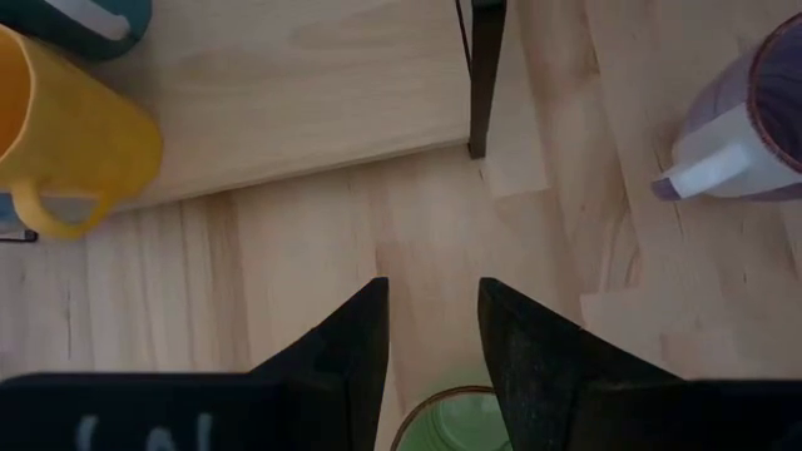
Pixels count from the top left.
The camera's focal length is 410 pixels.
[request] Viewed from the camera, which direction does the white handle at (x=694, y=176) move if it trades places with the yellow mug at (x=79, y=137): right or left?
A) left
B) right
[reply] A)
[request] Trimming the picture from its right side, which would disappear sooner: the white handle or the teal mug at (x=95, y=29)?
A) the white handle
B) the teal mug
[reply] A)
